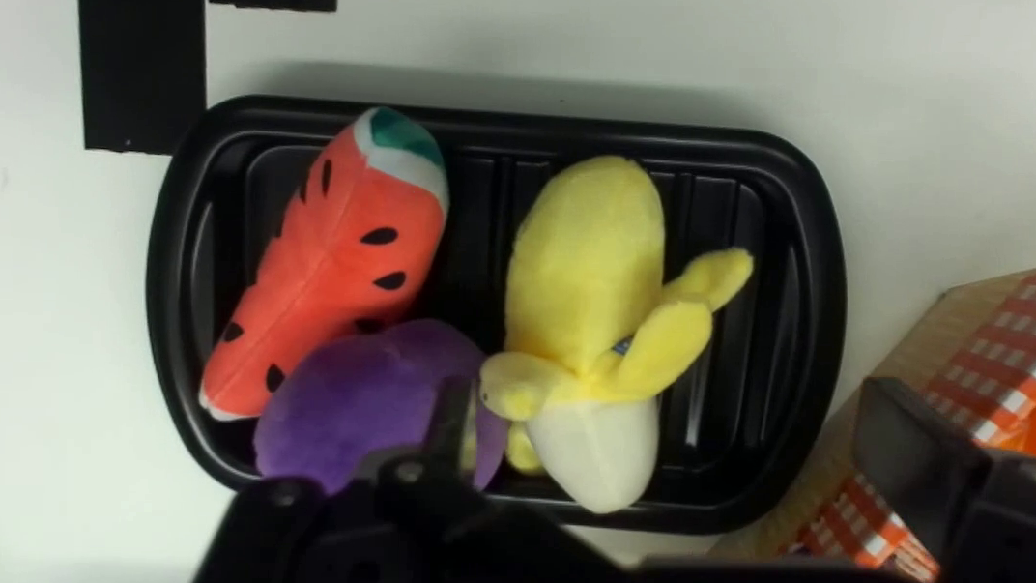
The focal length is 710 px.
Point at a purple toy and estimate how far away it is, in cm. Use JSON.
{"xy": [349, 407], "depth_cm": 22.0}
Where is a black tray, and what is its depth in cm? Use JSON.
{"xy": [743, 192], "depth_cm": 27.4}
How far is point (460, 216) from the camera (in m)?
0.28
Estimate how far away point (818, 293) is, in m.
0.25
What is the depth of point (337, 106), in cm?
25.7
